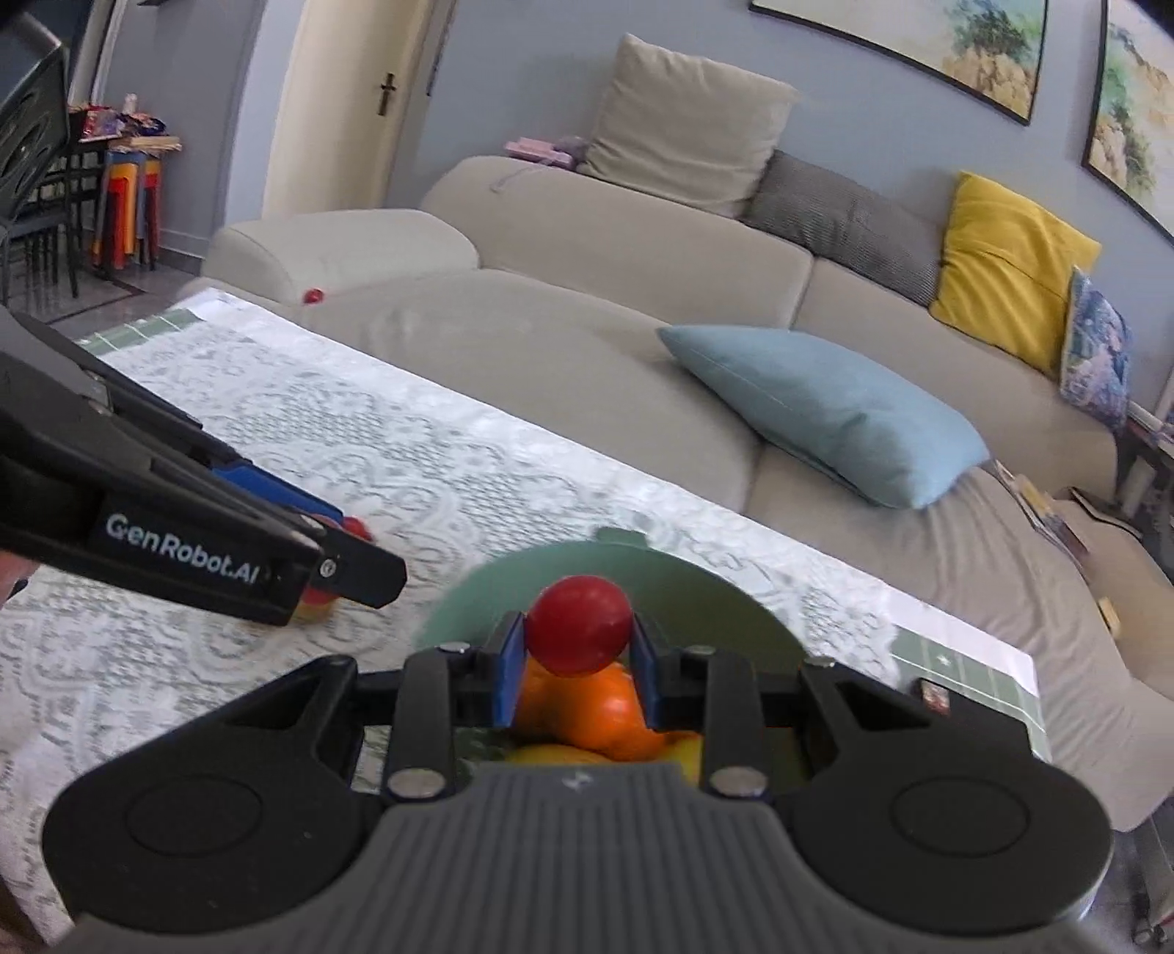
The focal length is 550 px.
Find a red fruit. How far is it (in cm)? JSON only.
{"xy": [580, 621], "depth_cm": 13.6}
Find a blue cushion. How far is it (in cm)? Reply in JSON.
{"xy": [817, 398], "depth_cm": 64.3}
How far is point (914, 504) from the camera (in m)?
0.549
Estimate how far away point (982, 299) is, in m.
0.949
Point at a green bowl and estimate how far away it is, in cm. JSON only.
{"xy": [690, 604], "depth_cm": 30.0}
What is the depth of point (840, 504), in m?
0.616
